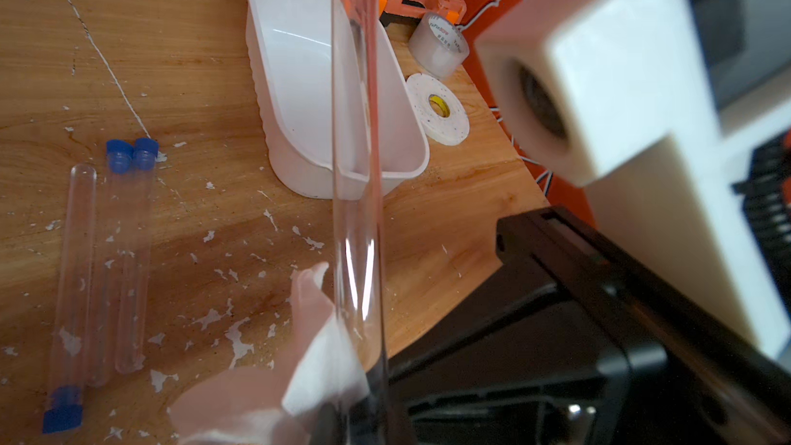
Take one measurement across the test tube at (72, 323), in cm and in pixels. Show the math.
Actual span ~ 16.1 cm
Opposite edges: (61, 431), (89, 165)
Apparent span = sqrt((89 - 61)**2 + (431 - 165)**2) = 267 px
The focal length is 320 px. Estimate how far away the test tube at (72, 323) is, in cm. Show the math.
Depth = focal length * actual span / apparent span = 320 * 16.1 / 267 = 19.3 cm
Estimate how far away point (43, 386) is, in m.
0.182
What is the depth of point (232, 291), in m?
0.252
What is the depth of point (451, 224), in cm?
41.5
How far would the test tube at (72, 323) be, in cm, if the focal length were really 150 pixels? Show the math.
Depth = focal length * actual span / apparent span = 150 * 16.1 / 267 = 9.0 cm
